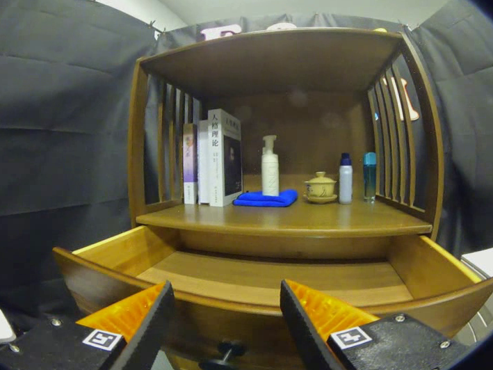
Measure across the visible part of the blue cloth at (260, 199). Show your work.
True size ~ 15.2 cm
Endpoints: (233, 201), (296, 197)
Size in the image = sqrt((296 - 233)**2 + (201 - 197)**2) = 63 px
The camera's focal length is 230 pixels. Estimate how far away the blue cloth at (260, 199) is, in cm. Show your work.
Depth = focal length * true size / size in the image = 230 * 15.2 / 63 = 55.5 cm
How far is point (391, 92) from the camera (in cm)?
34.2
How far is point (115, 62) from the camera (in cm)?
91.1
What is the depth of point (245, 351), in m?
0.155
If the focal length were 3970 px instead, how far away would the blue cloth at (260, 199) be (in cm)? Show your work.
Depth = focal length * true size / size in the image = 3970 * 15.2 / 63 = 957.8 cm
